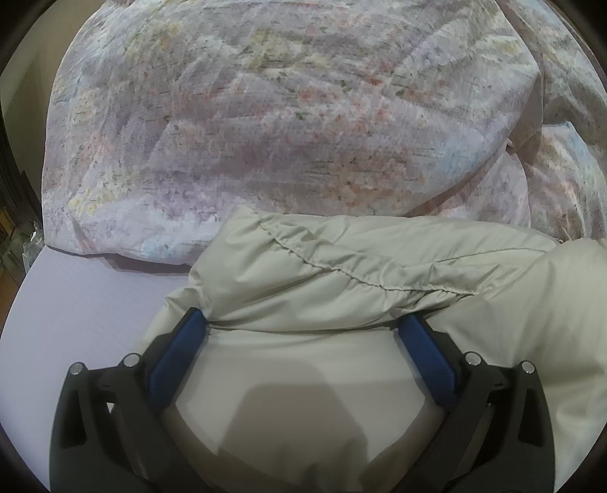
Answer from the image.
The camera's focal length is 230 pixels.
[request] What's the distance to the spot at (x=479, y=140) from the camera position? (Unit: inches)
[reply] 4.0 inches
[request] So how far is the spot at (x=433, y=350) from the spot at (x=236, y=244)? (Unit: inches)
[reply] 3.7 inches
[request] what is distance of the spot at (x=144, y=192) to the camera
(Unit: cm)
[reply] 14.2 centimeters
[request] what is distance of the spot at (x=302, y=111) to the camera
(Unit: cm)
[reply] 10.6 centimeters
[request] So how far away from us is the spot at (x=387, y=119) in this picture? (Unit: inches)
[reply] 4.1 inches
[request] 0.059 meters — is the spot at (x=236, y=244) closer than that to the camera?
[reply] no
